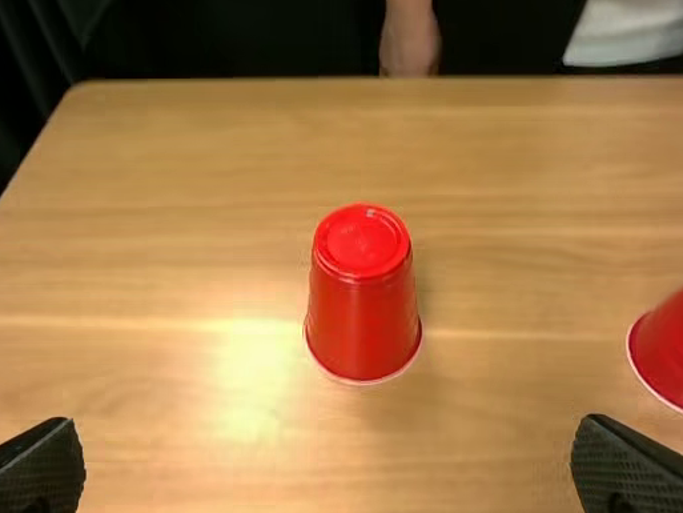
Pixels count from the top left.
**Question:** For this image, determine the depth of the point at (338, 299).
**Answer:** Approximately 33.2 cm.

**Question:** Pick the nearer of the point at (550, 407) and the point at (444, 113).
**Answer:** Closer: the point at (550, 407)

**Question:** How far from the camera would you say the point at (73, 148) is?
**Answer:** Depth: 57.2 cm.

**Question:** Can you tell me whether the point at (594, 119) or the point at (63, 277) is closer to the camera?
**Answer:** Should be the point at (63, 277).

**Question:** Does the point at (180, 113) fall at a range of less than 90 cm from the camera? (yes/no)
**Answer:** Yes.

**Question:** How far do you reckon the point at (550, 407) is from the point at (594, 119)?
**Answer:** About 34.6 cm.

